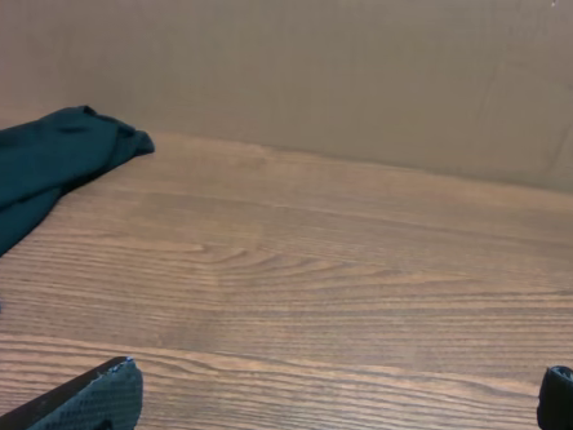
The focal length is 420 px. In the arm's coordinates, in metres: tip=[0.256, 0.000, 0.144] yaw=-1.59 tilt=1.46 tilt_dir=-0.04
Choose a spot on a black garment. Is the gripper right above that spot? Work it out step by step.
Black garment: at (1, 172)
Going straight down, the gripper lands: below the picture
Offset right in the picture ≈ -0.292 m
Offset up in the picture ≈ 0.287 m
Picture right, in the arm's axes = (cos(yaw), sin(yaw)) = (cos(-1.59), sin(-1.59)) = (-0.019, -1.000)
Picture up, in the arm's axes = (-sin(yaw), cos(yaw)) = (1.000, -0.019)
Move = offset right × picture right + offset up × picture up = -0.292 × (-0.019, -1.000) + 0.287 × (1.000, -0.019) = (0.293, 0.287) m
Target = tip + move = (0.256, 0.000) + (0.293, 0.287) = (0.549, 0.287) m
Distance to move = √(0.293² + 0.287²) = 0.410 m
Lined up (within 0.02 m)? 0.410 ≥ 0.02, so no
